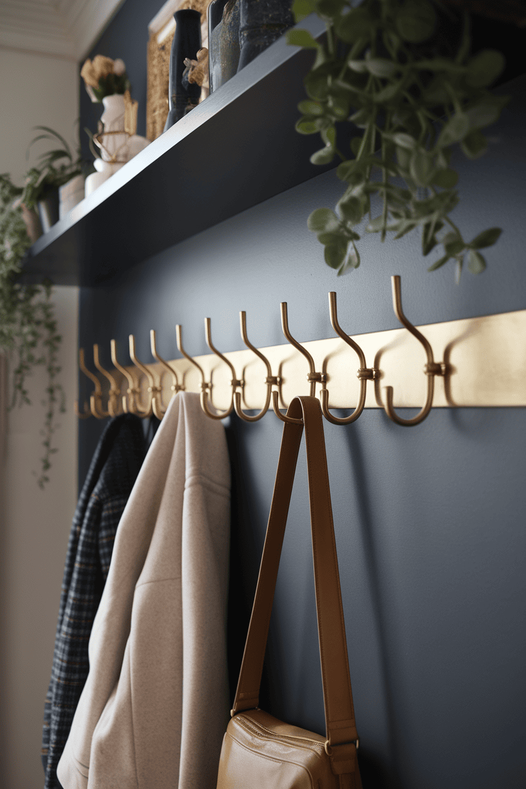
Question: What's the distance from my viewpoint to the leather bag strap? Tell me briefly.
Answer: About 117 centimetres from the camera.

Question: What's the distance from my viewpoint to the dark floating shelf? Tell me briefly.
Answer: About 133 centimetres from the camera.

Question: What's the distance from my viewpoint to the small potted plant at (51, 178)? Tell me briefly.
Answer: About 204 centimetres from the camera.

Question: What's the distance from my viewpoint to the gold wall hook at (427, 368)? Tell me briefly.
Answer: About 110 centimetres from the camera.

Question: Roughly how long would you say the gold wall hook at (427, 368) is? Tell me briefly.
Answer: Around 18 centimetres long.

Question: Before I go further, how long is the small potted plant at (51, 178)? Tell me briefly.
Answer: It comes to about 24 centimetres.

